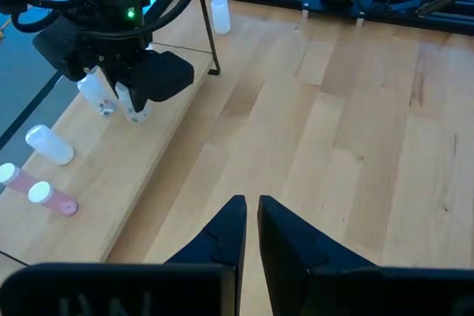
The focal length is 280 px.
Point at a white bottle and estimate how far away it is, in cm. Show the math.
Position in the image: (49, 144)
Edge pixels: (43, 155), (57, 135)
Size in pixels = √((57 - 43)² + (155 - 135)²) = 24 px
Actual size ≈ 3.3 cm
Distance = focal length × actual size / size in pixels = 280 × 3.3 / 24 = 38.5 cm
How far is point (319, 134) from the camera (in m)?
0.444
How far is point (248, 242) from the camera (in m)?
0.379
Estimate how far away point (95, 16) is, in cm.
27.8
